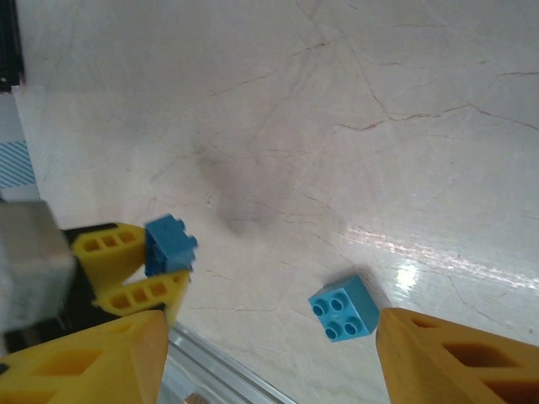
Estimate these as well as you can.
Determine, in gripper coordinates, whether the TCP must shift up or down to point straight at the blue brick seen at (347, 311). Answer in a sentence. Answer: It's down in the gripper's frame.
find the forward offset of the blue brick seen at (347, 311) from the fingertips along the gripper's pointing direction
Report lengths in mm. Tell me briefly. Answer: Approx. 82 mm.
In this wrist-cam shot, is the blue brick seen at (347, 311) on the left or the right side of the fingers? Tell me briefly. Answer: Going by the photo, right.
